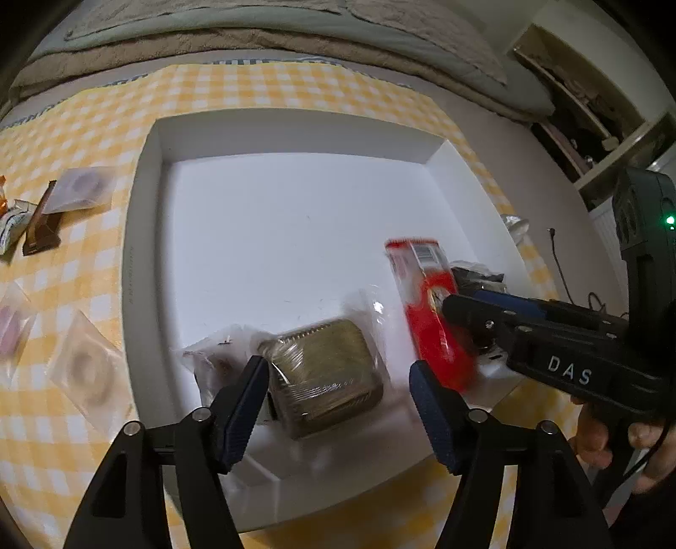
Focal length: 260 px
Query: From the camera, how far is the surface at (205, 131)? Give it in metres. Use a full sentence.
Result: The surface at (205, 131) appears at a camera distance of 0.174 metres.
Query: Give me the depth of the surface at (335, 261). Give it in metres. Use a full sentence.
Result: Seen from the camera, the surface at (335, 261) lies at a depth of 0.204 metres.
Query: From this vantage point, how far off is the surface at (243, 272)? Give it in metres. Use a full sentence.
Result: By my estimate, the surface at (243, 272) is 0.178 metres from the camera.
